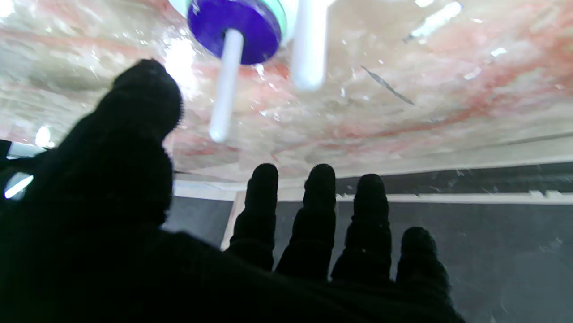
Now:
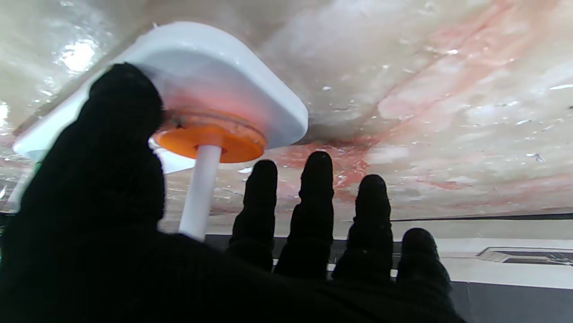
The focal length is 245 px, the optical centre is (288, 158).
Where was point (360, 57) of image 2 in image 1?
out of view
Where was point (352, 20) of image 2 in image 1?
out of view
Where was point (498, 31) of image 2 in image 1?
out of view
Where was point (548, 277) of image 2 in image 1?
out of view
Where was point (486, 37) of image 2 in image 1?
out of view
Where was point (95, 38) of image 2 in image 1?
out of view
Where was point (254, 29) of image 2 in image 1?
out of view
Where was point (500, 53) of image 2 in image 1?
out of view
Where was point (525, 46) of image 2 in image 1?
out of view
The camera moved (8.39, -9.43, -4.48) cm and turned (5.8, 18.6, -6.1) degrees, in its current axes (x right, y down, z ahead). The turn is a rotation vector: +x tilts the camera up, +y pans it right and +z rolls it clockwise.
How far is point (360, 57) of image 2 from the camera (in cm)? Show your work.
Match in image 1: out of view, so can't triangulate
Depth by eye ≈ 9.7 cm
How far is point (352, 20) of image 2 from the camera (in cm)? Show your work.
Match in image 1: out of view, so can't triangulate
Depth by eye ≈ 8.2 cm
